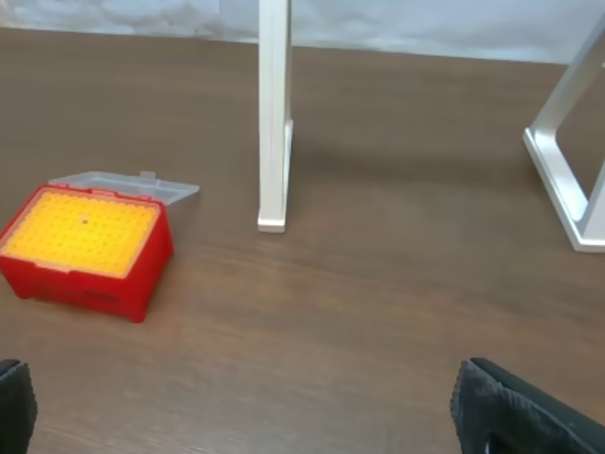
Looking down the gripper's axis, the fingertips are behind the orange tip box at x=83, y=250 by 25.1 cm.
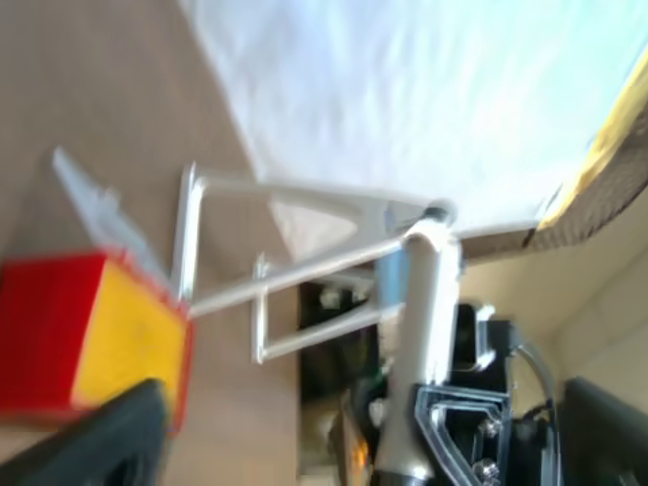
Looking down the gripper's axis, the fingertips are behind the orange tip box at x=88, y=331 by 9.7 cm.
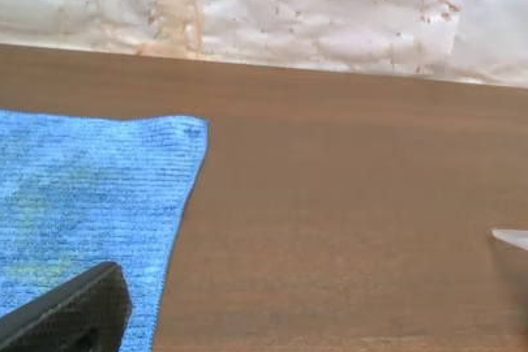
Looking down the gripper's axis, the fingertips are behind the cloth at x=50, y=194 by 19.0 cm.
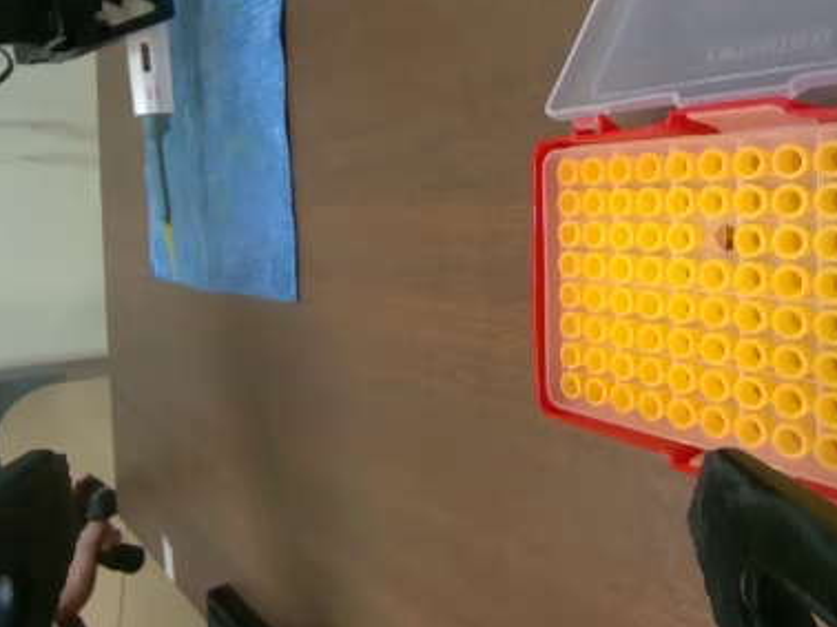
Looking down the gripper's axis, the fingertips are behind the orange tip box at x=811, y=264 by 6.5 cm.
